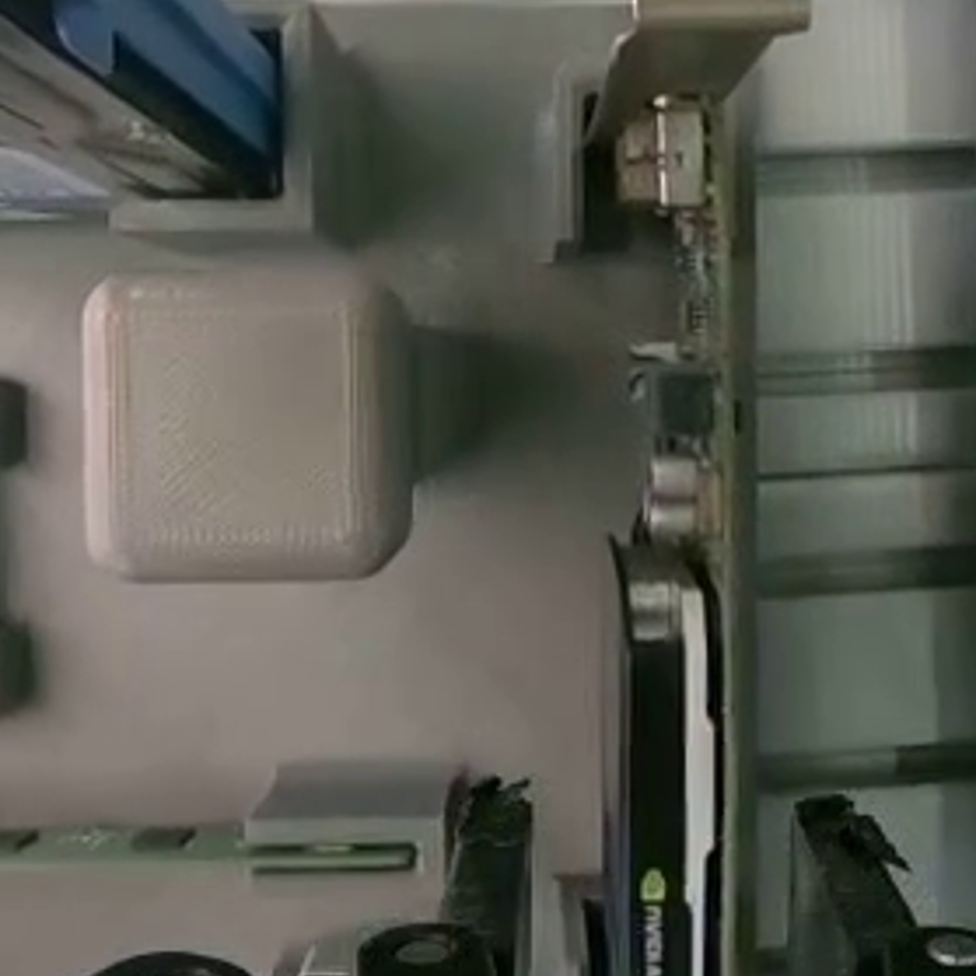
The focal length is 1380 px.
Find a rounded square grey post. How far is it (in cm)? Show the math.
Position in the image: (246, 428)
Edges: (85, 419), (414, 419)
Span in the image = 414 - 85 = 329 px
Real span ≈ 3.0 cm
Depth = focal length · real span / span in the image = 1380 · 3.0 / 329 = 12.6 cm
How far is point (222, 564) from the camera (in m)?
0.126
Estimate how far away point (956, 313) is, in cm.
27.3
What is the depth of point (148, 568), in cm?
12.6
